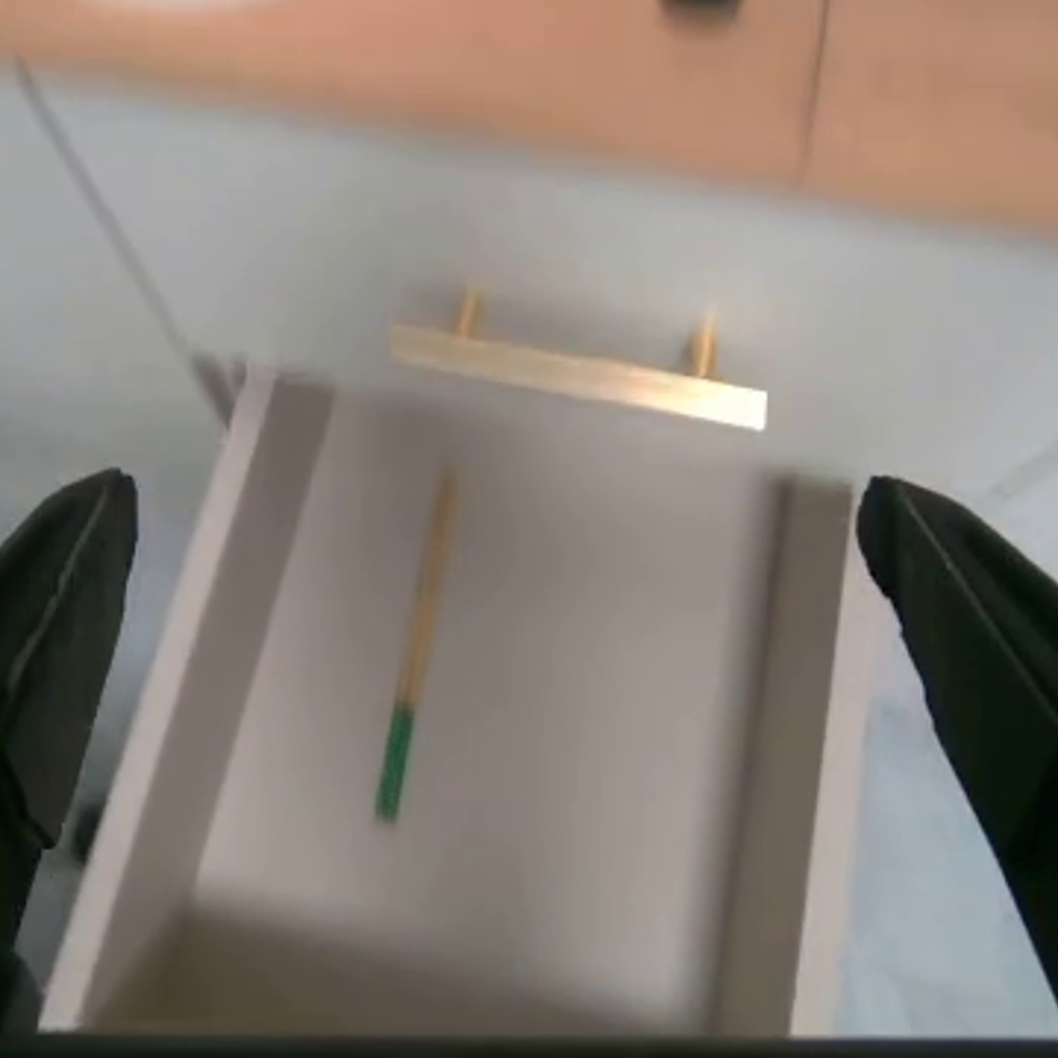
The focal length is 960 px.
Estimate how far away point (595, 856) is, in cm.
57.9
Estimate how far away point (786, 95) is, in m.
0.257
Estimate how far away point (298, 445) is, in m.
0.586
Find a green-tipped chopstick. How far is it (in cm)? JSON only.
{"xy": [448, 483], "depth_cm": 63.1}
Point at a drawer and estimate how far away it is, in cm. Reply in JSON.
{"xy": [598, 886], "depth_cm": 57.4}
